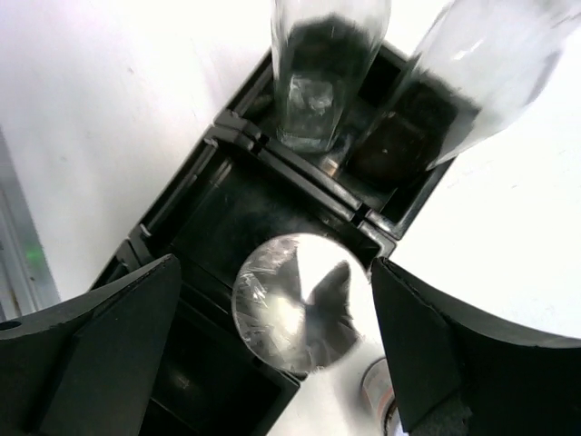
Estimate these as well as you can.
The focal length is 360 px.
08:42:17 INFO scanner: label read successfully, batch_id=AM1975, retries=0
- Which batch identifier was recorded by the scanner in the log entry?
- The recorded batch identifier was AM1975.
- What's the range from the camera to the black divided tray at (300,182) in cm?
- Approx. 25.7 cm
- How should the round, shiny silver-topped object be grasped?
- Gently and evenly from opposite sides.
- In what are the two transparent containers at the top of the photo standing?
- They are standing in a black compartment.
- Compute the depth of the spot at pixel (550,307) in camera coordinates. (Unit: cm)
- Approx. 33.2 cm
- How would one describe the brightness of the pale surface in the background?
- Very bright and somewhat overexposed.
